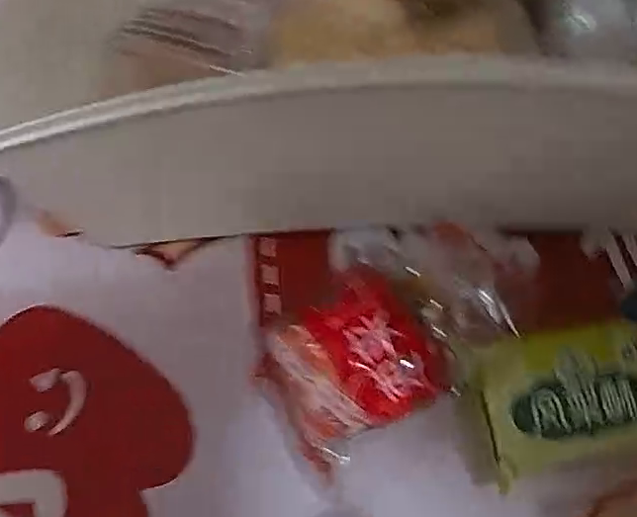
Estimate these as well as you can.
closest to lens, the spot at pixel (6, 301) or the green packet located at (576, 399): green packet located at (576, 399)
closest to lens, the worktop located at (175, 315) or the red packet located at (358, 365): red packet
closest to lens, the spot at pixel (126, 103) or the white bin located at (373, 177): spot at pixel (126, 103)
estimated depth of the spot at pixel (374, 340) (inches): 6.5
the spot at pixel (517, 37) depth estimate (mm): 200
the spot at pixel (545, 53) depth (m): 0.202
